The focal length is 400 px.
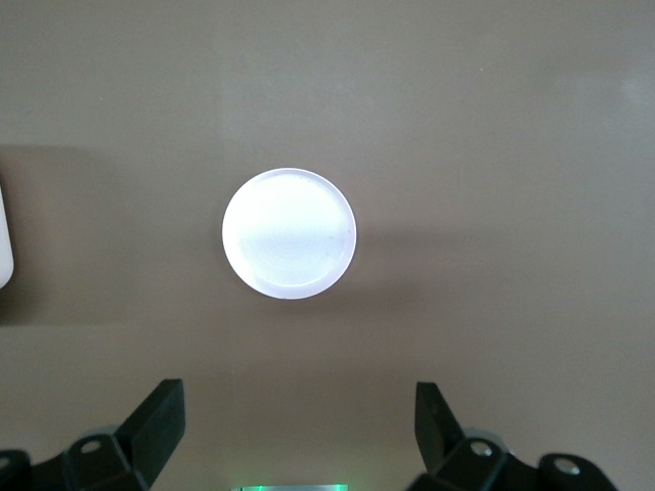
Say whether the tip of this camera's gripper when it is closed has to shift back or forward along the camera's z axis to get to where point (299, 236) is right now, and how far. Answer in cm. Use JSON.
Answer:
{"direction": "forward", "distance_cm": 40.2}

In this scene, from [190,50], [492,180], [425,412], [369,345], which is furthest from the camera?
[369,345]

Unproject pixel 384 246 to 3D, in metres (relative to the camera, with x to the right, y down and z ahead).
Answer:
(0.078, -0.002, 0.574)

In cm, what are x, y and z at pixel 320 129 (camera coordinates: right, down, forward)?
(-1.2, -16.0, 53.8)

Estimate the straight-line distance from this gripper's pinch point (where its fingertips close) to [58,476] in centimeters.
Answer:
8.7

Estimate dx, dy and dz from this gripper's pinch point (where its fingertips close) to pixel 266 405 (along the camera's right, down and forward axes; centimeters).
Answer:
(-8.9, 19.0, 45.9)

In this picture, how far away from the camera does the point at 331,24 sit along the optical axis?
1.674ft

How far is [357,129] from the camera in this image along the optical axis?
0.539m

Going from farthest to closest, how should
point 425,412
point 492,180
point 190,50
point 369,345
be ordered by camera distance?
1. point 369,345
2. point 492,180
3. point 190,50
4. point 425,412

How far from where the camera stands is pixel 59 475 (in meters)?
0.100

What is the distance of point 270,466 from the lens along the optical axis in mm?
647

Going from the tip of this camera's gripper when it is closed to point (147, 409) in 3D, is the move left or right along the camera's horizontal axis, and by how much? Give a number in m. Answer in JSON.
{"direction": "left", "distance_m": 0.047}

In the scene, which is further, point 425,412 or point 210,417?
point 210,417

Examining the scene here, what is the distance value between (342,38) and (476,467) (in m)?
0.531

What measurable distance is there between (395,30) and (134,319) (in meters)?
0.550

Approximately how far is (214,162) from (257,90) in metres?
0.112

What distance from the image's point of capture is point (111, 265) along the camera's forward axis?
0.571 m

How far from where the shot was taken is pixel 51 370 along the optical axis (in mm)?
604

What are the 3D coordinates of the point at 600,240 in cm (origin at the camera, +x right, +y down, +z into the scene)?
(39.9, -1.0, 57.9)

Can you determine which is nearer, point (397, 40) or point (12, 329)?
point (397, 40)

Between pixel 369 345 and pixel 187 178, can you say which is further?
pixel 369 345

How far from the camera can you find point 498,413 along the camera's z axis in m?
0.636

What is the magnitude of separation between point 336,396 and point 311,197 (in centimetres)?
31.3

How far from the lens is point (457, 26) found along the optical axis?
0.514 metres

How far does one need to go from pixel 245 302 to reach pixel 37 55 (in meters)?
0.424

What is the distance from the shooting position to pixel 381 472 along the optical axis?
0.653m

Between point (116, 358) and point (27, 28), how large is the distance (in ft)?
1.527
